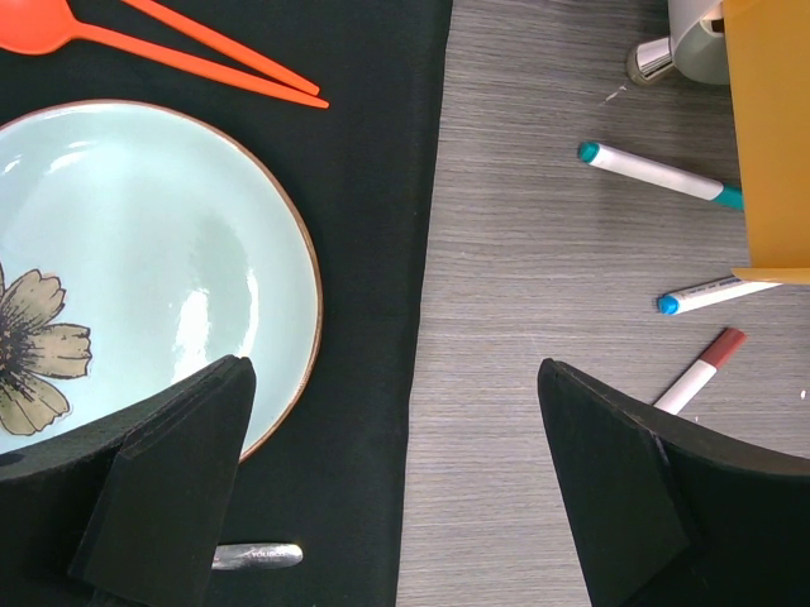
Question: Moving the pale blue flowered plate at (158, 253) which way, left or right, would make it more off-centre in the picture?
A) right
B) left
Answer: B)

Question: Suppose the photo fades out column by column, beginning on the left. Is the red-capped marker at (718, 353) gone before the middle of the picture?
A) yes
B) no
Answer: B)

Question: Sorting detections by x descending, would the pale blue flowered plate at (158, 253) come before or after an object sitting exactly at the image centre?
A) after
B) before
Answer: A)

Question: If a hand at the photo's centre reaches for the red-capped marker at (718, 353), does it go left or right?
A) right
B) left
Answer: A)

